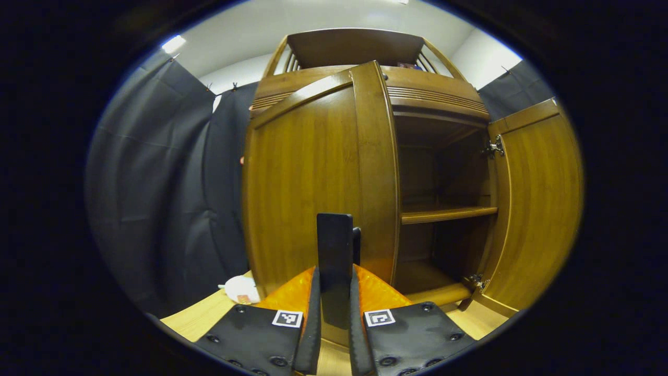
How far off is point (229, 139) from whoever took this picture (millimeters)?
About 868 millimeters.

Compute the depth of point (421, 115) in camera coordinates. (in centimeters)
Point (421, 115) sits about 27.5 centimeters away.

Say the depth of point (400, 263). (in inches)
Estimated at 23.6 inches.

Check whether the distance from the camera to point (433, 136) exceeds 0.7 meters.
No

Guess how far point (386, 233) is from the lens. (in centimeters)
I'd estimate 13.1 centimeters.

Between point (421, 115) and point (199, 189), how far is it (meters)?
Looks like 1.076 meters.

